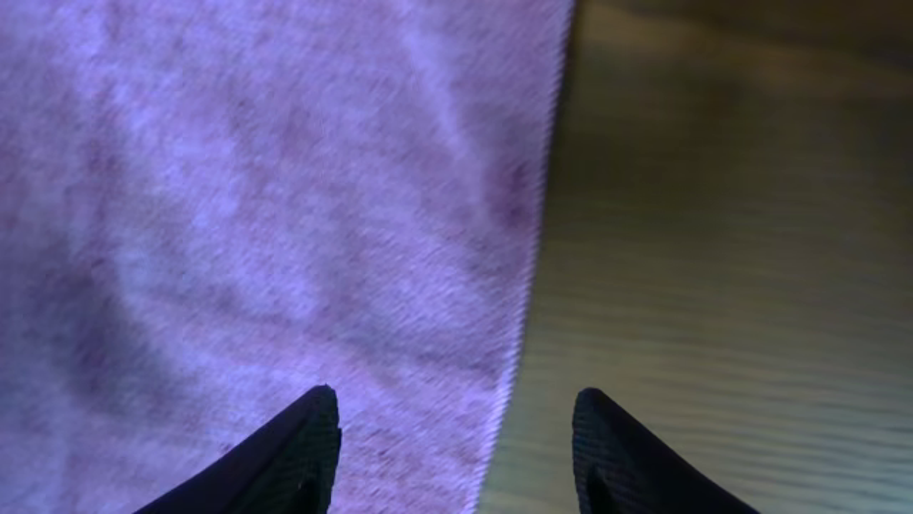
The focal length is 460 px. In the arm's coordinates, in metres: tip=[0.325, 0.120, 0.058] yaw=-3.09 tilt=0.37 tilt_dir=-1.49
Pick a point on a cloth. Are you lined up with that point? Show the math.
Cloth: at (274, 152)
Where the gripper would land: (455, 344)
Offset right in the image: about -0.063 m
Offset up in the image: about 0.066 m
Image right, in the arm's axes = (cos(yaw), sin(yaw)) = (cos(-3.09), sin(-3.09)) = (-0.999, -0.052)
Image up, in the arm's axes = (-sin(yaw), cos(yaw)) = (0.052, -0.999)
Move = offset right * image right + offset up * image up = -0.063 * (-0.999, -0.052) + 0.066 * (0.052, -0.999) = (0.066, -0.063) m
Target = tip + move = (0.325, 0.120) + (0.066, -0.063) = (0.391, 0.057) m
Distance to move = sqrt(0.066^2 + (-0.063)^2) = 0.091 m
Lined up (within 0.02 m)? 0.091 >= 0.02, so no
